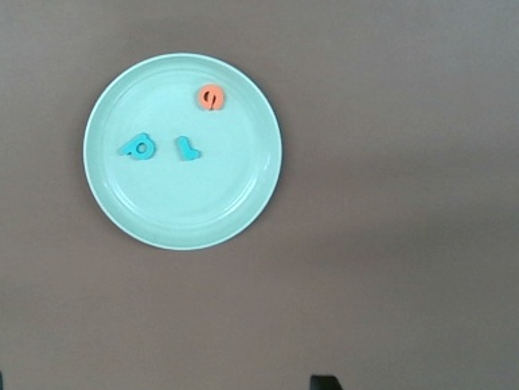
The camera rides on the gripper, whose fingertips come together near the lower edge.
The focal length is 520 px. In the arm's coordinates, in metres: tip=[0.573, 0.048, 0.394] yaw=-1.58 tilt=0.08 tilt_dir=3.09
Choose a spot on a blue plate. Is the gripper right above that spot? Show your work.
Blue plate: pixel (187, 184)
Where the gripper would land: (182, 179)
Offset right in the image ~ 0.005 m
Offset up in the image ~ -0.005 m
Image right, in the arm's axes = (cos(yaw), sin(yaw)) = (cos(-1.58), sin(-1.58)) = (-0.009, -1.000)
Image up, in the arm's axes = (-sin(yaw), cos(yaw)) = (1.000, -0.009)
Move = offset right * image right + offset up * image up = 0.005 * (-0.009, -1.000) + (-0.005) * (1.000, -0.009) = (-0.005, -0.005) m
Target = tip + move = (0.573, 0.048) + (-0.005, -0.005) = (0.568, 0.043) m
Length of the move = sqrt((-0.005)**2 + (-0.005)**2) = 0.007 m
Lined up (within 0.02 m)? 0.007 < 0.02, so yes
